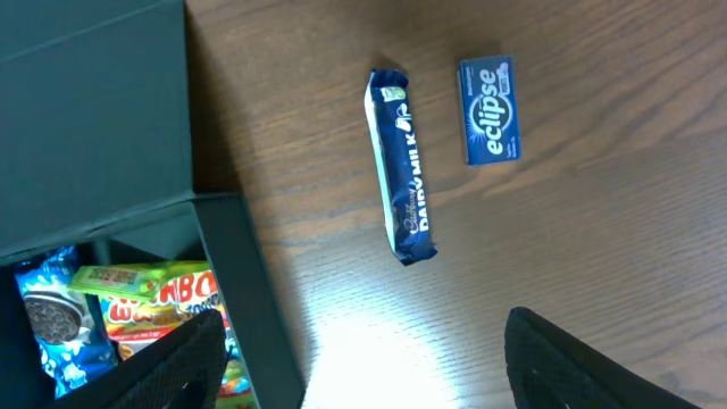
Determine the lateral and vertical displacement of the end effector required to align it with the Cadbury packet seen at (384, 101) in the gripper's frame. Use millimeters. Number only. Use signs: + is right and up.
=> [+16, +27]
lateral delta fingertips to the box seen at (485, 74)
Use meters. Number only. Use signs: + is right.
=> +0.089
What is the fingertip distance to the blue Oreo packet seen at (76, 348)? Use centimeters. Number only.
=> 29.7
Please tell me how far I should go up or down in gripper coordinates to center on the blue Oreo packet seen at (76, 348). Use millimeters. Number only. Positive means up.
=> -147
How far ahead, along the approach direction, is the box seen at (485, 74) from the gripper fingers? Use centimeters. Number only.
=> 20.9
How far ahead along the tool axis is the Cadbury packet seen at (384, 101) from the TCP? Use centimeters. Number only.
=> 20.2
